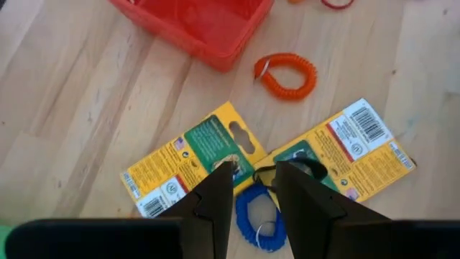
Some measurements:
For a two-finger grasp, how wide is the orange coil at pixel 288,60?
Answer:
Something like 5.6 cm.
